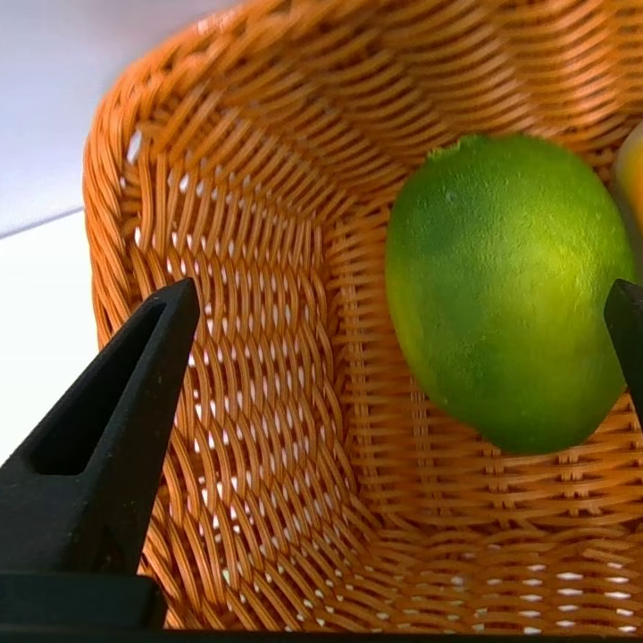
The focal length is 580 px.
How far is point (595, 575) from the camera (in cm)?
17.1
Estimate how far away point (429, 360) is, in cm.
15.7
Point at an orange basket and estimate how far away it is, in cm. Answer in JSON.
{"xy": [346, 519], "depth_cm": 20.8}
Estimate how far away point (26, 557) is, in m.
0.07
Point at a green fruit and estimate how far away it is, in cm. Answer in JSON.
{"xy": [509, 257], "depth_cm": 14.1}
